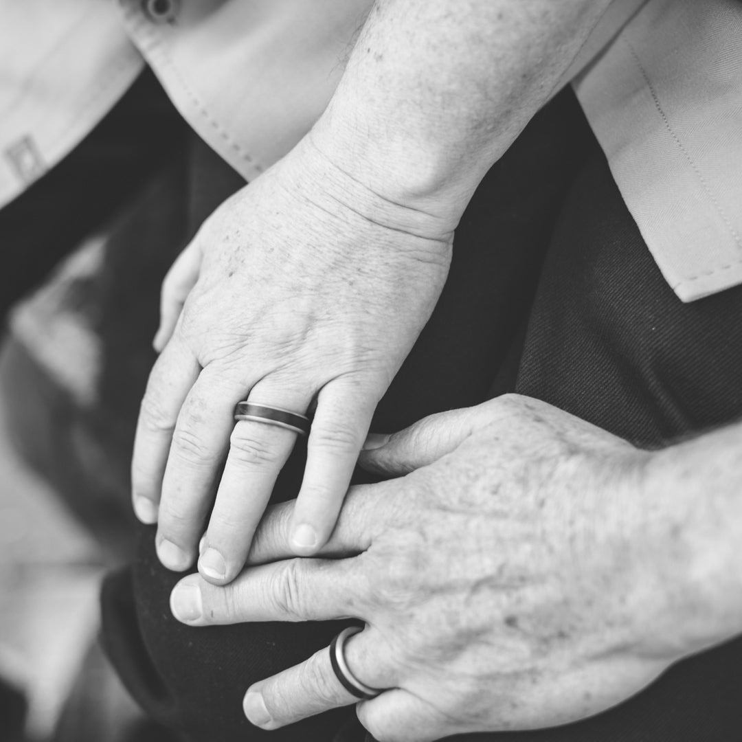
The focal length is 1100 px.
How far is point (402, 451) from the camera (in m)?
0.340
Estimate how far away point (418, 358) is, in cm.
36.4
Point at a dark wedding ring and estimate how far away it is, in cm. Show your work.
Position in the image: (272, 416)
Endpoints: (235, 407), (308, 425)
Span in the image = √((308 − 235)² + (425 − 407)²) = 75 px
Real span ≈ 2.3 cm
Depth = focal length × real span ÷ span in the image = 1100 × 2.3 ÷ 75 = 33.7 cm
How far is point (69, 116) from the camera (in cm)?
41.9
